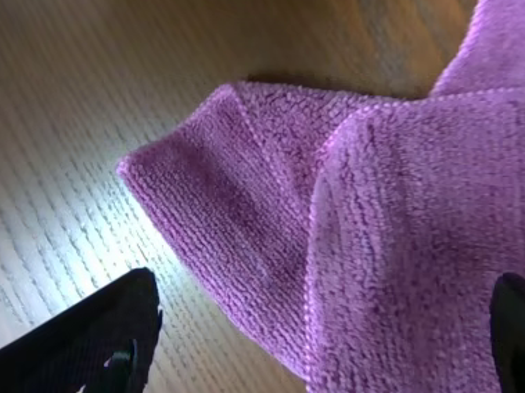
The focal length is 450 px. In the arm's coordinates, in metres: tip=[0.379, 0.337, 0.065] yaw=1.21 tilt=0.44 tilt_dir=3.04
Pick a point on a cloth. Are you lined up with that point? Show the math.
Cloth: at (348, 206)
Going straight down, the gripper lands at: (337, 258)
Gap right in the picture ≈ 0.003 m
Gap up in the picture ≈ 0.015 m
Picture right, in the arm's axes = (cos(yaw), sin(yaw)) = (cos(1.21), sin(1.21)) = (0.353, 0.936)
Picture up, in the arm's axes = (-sin(yaw), cos(yaw)) = (-0.936, 0.353)
Move = gap right * picture right + gap up * picture up = 0.003 * (0.353, 0.936) + 0.015 * (-0.936, 0.353) = (-0.013, 0.008) m
Goal = tip + move = (0.379, 0.337) + (-0.013, 0.008) = (0.366, 0.345) m
Distance to move = sqrt((-0.013)^2 + 0.008^2) = 0.015 m
Lined up (within 0.02 m)? 0.015 < 0.02, so yes
